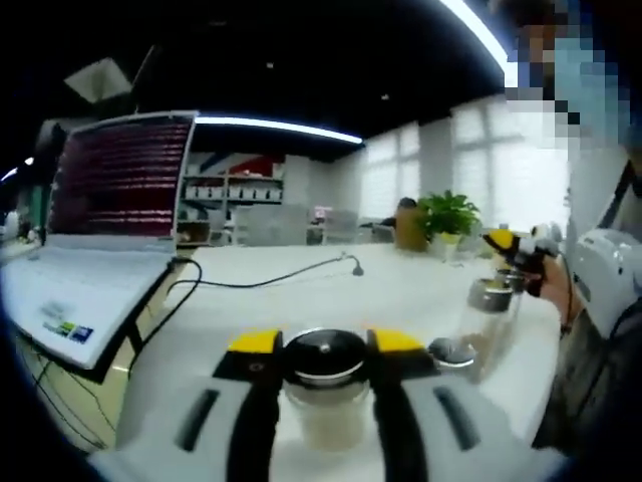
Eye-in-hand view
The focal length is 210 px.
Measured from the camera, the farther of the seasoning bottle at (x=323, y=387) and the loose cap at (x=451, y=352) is the loose cap.
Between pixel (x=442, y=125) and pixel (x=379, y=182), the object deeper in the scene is pixel (x=379, y=182).
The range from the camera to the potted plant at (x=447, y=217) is 95.3 centimeters.
